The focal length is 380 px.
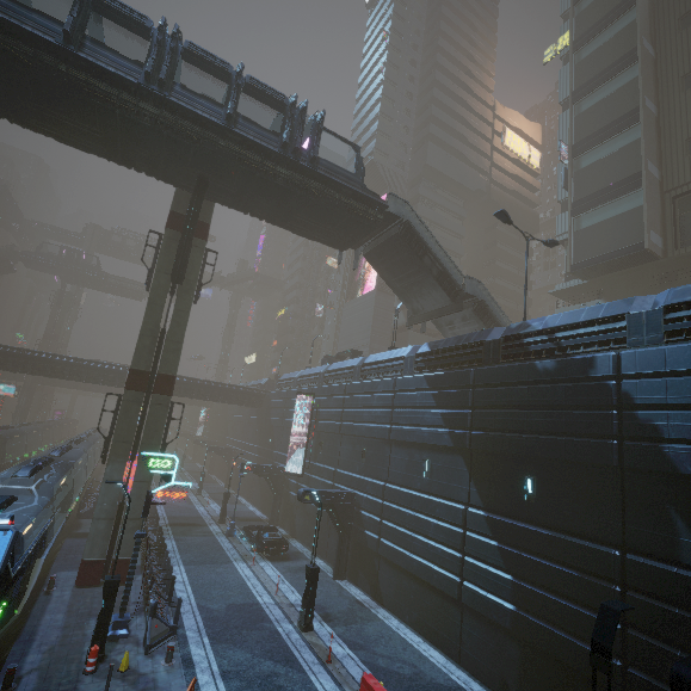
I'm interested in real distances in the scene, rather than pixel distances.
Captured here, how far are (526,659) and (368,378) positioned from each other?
16615 millimetres

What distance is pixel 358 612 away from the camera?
1811 centimetres

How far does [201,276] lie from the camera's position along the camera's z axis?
22.4m

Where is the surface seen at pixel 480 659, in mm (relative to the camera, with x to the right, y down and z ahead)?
(5048, 11751, 13810)

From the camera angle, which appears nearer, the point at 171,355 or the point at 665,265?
the point at 171,355

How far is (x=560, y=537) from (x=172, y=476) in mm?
14663

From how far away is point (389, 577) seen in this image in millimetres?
19163

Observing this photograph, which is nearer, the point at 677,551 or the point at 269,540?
the point at 677,551

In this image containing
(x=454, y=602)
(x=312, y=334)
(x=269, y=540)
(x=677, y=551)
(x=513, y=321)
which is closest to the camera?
(x=677, y=551)

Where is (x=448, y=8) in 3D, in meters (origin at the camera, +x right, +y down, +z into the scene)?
(15.56, -50.77, 58.62)

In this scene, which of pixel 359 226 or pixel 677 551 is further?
pixel 359 226

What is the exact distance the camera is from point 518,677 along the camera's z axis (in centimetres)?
1245

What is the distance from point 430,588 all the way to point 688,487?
11.2 meters

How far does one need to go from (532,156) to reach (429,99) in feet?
75.0

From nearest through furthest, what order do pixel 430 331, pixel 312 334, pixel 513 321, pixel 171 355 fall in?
1. pixel 171 355
2. pixel 430 331
3. pixel 513 321
4. pixel 312 334

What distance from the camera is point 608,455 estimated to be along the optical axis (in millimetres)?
11480

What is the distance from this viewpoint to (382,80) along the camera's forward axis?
56174 mm

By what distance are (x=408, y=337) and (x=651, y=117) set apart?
1140 inches

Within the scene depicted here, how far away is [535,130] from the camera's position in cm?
6685

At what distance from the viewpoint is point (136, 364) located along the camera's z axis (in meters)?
19.9

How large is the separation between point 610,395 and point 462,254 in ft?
150

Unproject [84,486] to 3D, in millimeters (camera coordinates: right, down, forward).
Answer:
(-20983, 11357, 31124)

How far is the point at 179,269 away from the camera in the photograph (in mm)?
20962
